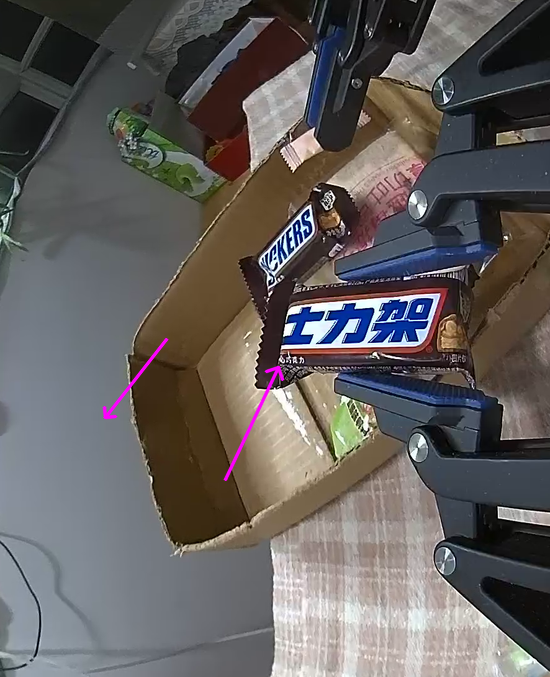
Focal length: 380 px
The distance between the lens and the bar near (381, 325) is 4.2 in.
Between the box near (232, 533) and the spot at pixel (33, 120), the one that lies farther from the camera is the spot at pixel (33, 120).
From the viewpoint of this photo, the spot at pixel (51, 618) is 14.3 in away.
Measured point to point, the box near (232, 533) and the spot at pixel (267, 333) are 3.8 in apart.
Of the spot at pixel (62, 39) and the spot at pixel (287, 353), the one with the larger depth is the spot at pixel (62, 39).
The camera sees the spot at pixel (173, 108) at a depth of 30.9 in.
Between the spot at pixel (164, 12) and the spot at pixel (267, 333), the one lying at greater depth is the spot at pixel (164, 12).
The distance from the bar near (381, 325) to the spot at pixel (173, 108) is 36.2 in.
